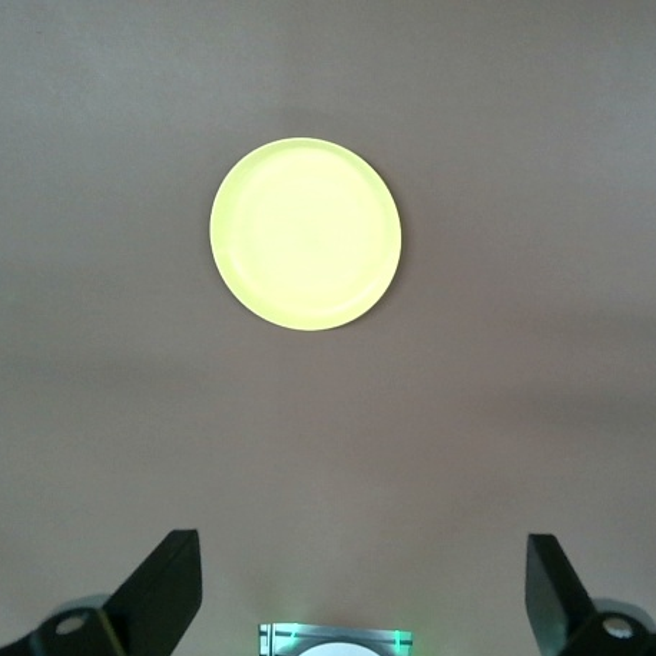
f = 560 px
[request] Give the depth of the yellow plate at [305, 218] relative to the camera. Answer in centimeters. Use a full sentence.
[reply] The range from the camera to the yellow plate at [305, 218] is 54.3 centimeters.
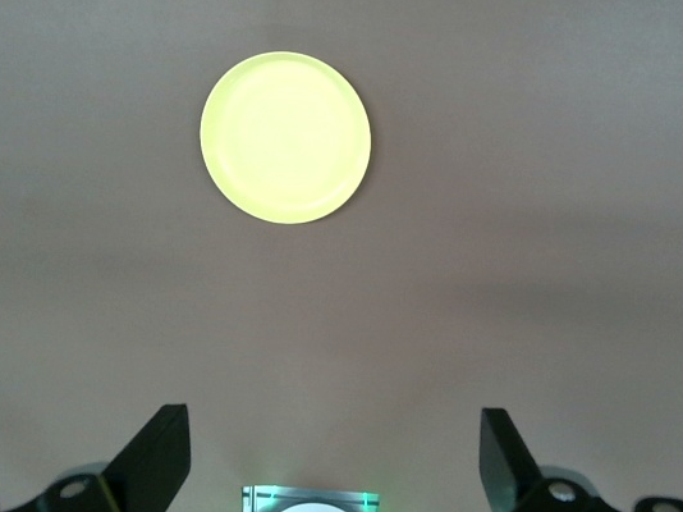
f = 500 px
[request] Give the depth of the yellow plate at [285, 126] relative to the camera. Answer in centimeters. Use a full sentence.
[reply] The range from the camera to the yellow plate at [285, 126] is 54.4 centimeters.
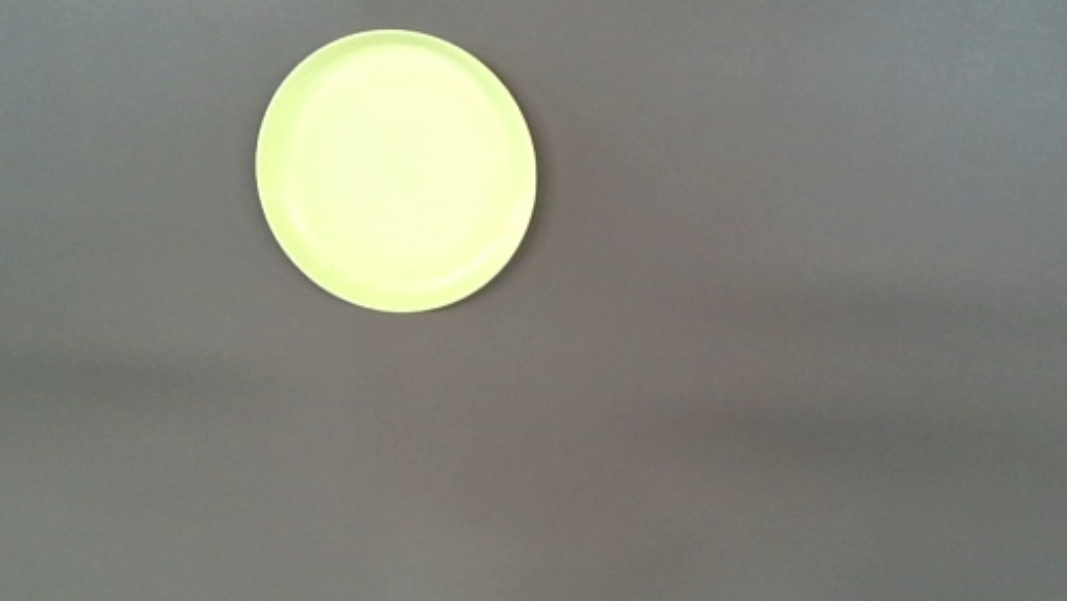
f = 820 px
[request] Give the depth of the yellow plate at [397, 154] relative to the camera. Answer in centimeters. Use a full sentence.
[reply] The range from the camera to the yellow plate at [397, 154] is 54.6 centimeters.
